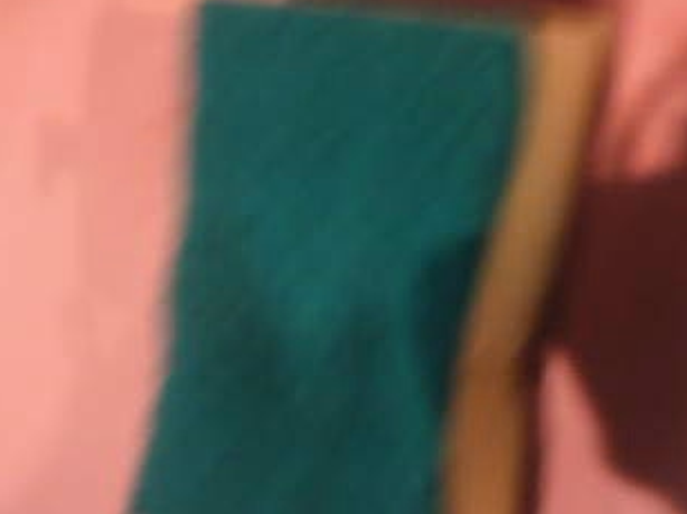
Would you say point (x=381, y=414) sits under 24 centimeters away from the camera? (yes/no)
Yes.
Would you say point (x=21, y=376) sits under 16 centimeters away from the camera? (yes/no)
No.
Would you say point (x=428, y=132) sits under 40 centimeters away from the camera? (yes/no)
Yes.
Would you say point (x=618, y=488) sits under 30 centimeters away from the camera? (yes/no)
Yes.
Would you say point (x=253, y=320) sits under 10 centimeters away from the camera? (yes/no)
No.
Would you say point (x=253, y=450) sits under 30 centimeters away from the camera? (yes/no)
Yes.
